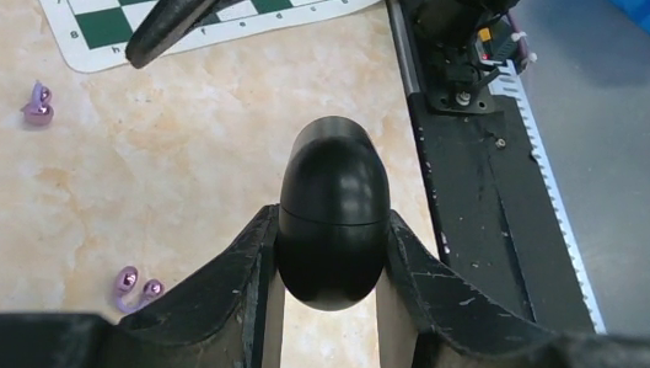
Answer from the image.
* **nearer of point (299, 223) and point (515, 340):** Point (515, 340).
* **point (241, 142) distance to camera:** 40.8 centimetres.
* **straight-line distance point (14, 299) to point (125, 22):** 22.8 centimetres.
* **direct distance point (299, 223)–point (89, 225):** 28.3 centimetres.
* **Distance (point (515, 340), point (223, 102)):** 37.4 centimetres.
